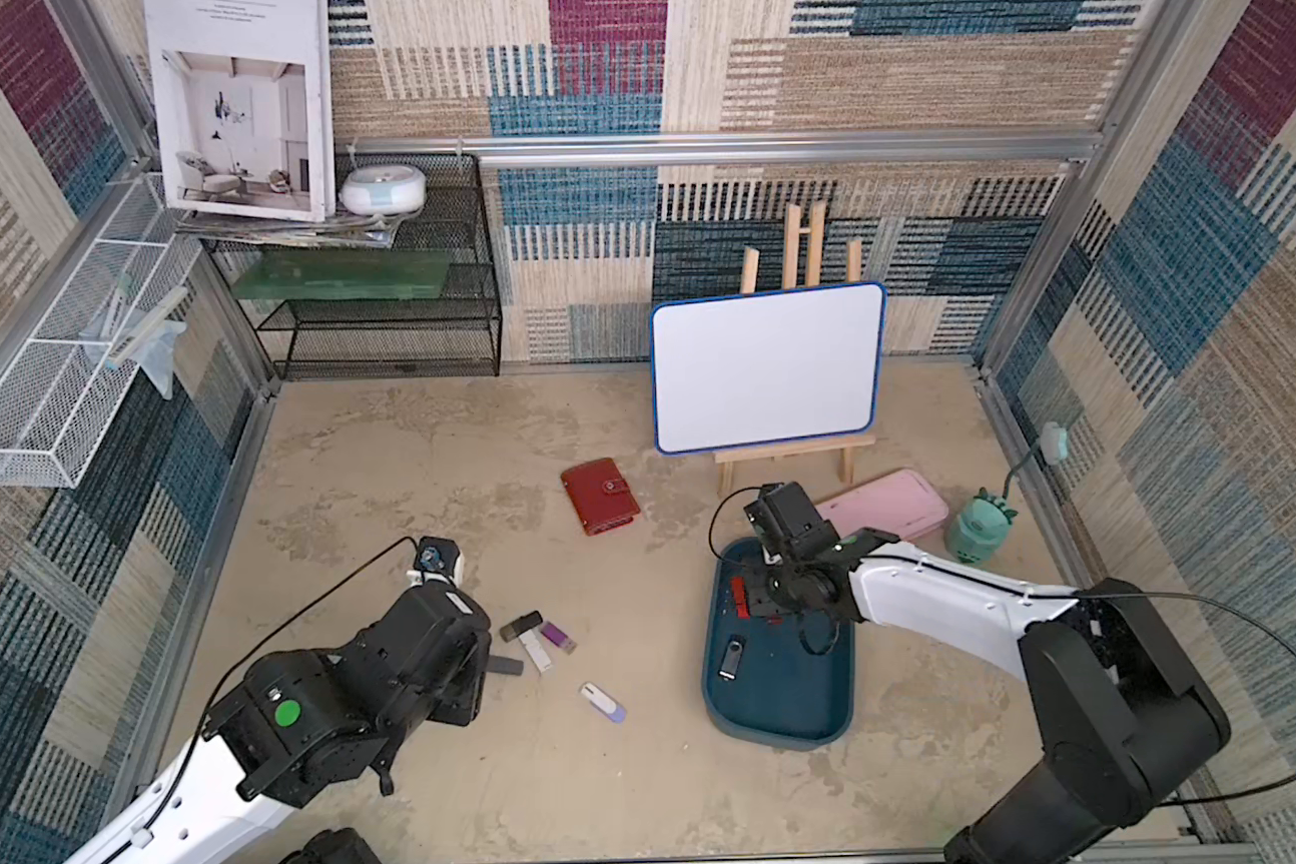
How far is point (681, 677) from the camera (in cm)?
90.6
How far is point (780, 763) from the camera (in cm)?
84.7
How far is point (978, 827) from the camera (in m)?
0.652
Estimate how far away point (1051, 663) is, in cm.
46.4
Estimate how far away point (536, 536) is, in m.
1.043
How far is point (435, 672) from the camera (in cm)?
52.1
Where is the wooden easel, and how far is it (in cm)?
(723, 462), 103.7 cm
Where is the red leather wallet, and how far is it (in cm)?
(605, 504), 105.8 cm
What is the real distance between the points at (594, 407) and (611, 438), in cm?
6.7
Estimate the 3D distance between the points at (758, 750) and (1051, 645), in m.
0.448
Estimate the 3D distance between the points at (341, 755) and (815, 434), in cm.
76.7
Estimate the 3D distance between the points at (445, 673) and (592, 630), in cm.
43.8
